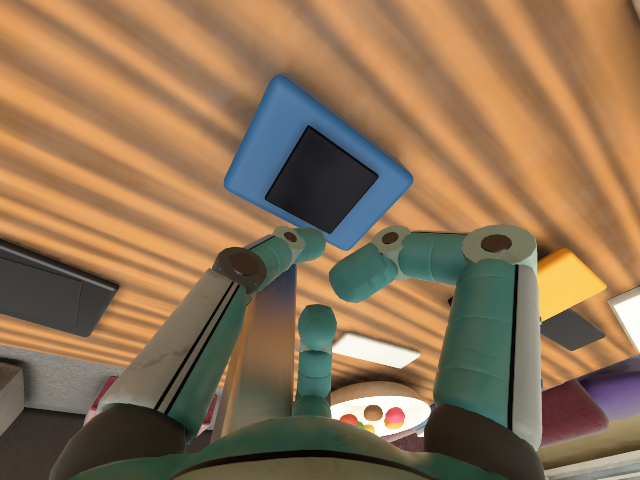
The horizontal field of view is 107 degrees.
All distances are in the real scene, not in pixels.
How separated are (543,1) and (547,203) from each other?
20.3 cm

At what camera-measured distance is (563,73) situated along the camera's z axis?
20.6 cm

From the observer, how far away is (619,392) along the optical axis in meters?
1.427

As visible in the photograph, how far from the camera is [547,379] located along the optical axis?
613 mm

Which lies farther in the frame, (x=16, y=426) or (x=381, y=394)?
(x=16, y=426)

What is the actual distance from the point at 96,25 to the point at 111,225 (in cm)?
18.6

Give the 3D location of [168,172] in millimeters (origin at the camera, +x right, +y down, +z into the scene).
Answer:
(-151, -67, 239)

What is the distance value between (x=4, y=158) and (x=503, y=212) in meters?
0.523

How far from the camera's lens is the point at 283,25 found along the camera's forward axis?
0.178 m

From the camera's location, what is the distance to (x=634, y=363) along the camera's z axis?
1630 millimetres

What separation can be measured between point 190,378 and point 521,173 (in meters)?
0.340

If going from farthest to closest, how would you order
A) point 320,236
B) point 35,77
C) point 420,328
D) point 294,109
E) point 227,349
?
1. point 420,328
2. point 35,77
3. point 294,109
4. point 320,236
5. point 227,349

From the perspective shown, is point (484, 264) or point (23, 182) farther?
point (23, 182)

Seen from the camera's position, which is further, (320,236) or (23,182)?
(23,182)

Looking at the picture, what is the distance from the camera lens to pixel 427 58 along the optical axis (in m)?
0.195

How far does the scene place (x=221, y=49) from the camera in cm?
18.4

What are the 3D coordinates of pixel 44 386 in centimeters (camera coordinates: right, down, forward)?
(-131.8, 70.1, 114.3)

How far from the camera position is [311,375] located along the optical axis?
0.119 meters

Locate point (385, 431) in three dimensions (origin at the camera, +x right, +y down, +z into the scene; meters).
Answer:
(0.175, 0.513, 0.640)

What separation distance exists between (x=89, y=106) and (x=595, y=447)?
3.435 metres

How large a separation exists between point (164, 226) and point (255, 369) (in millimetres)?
223

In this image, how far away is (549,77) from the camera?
8.16 inches

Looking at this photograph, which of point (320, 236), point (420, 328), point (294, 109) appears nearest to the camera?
point (320, 236)
